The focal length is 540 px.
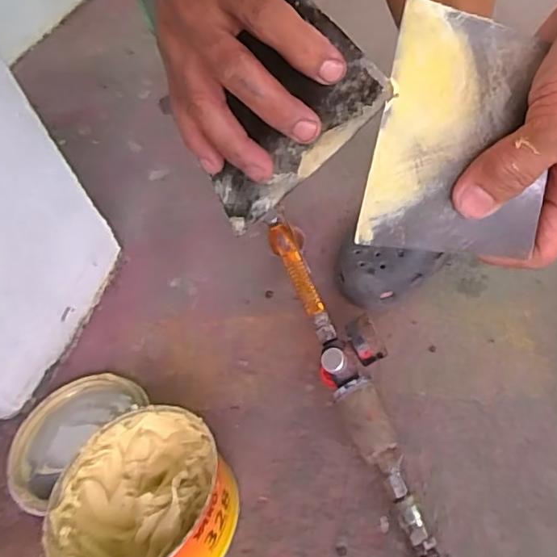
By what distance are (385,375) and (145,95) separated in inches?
28.77

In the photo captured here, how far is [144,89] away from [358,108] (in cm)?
86.4

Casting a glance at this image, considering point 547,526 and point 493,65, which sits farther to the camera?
point 547,526

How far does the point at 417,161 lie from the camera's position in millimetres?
253

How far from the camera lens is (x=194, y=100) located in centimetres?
29.0

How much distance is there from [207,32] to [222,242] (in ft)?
1.525

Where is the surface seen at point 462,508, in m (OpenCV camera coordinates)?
(0.153, 0.180, 0.462)

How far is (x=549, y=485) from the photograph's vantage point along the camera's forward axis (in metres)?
0.453

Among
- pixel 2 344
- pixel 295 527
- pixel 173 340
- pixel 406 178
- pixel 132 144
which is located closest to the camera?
pixel 406 178

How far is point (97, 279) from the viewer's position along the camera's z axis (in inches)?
27.05

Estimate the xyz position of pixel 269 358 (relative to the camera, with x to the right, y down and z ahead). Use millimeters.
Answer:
(-3, 76, 597)

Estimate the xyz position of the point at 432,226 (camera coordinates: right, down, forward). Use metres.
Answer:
(0.077, -0.027, 0.260)

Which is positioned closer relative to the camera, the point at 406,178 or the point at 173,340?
the point at 406,178

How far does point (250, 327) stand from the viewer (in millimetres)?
625

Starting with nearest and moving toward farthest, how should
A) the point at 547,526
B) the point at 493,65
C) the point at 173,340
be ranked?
the point at 493,65 → the point at 547,526 → the point at 173,340

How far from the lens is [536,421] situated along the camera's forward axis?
48.4 centimetres

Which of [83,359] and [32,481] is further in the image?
[83,359]

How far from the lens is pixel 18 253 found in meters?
0.571

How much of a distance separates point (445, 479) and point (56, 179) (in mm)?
476

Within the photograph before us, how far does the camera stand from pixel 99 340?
2.152ft

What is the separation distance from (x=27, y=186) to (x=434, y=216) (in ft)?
1.463

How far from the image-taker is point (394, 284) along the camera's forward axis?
56.9 centimetres

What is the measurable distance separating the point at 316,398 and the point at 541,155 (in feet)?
1.282
